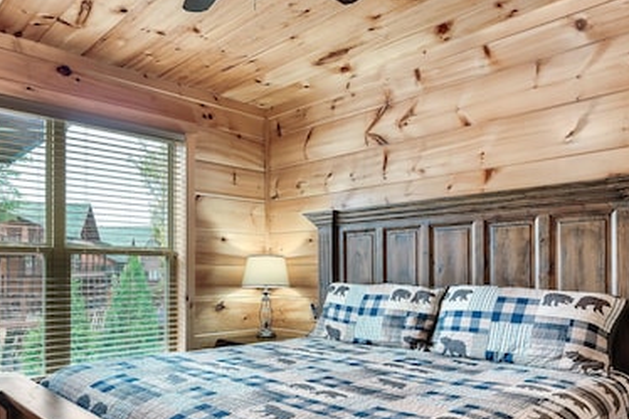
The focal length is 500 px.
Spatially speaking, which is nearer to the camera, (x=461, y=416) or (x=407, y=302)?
(x=461, y=416)

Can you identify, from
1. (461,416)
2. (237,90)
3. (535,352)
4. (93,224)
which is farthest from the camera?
(237,90)

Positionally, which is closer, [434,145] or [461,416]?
[461,416]

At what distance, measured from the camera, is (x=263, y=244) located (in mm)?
3938

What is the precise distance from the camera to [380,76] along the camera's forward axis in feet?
11.0

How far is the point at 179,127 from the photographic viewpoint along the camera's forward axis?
135 inches

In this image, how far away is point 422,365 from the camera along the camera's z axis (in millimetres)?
2075

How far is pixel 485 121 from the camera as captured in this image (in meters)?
2.89

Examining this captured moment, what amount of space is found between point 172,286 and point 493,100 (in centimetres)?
228

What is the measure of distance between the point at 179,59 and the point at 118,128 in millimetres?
571

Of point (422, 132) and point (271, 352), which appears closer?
point (271, 352)

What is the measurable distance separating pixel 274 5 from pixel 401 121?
111 centimetres

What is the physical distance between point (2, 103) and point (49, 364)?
145cm

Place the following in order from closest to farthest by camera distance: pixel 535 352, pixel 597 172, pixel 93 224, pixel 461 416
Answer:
pixel 461 416
pixel 535 352
pixel 597 172
pixel 93 224

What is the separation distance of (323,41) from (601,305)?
1.94 metres

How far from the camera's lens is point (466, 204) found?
281 cm

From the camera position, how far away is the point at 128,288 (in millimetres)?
3106

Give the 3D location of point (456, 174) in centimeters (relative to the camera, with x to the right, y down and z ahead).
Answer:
(81, -19, 297)

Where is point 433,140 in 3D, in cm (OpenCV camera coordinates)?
(70, -39, 309)

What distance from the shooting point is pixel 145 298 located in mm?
3183

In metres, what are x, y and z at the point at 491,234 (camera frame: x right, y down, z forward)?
(0.93, 0.15, 2.71)

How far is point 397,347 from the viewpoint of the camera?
2.53 metres

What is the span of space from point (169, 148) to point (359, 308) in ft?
5.61
